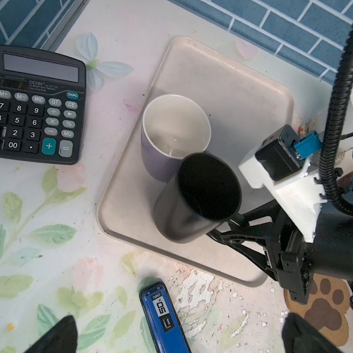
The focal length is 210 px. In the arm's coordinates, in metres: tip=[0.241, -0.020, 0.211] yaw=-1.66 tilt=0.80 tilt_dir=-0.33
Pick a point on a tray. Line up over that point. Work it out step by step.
Tray: at (227, 93)
Spot straight below the gripper: (139, 288)
Gap right in the picture: about 0.152 m
Gap up in the picture: about 0.330 m
Picture right, in the arm's axes = (cos(yaw), sin(yaw)) = (cos(-1.66), sin(-1.66)) = (-0.089, -0.996)
Picture up, in the arm's axes = (-sin(yaw), cos(yaw)) = (0.996, -0.089)
Move = gap right * picture right + gap up * picture up = 0.152 * (-0.089, -0.996) + 0.330 * (0.996, -0.089) = (0.315, -0.181) m
New position = tip + move = (0.241, -0.020) + (0.315, -0.181) = (0.556, -0.201) m
Length of the move = sqrt(0.315^2 + (-0.181)^2) = 0.363 m
Lined up before moving (within 0.02 m)? 0.363 >= 0.02, so no
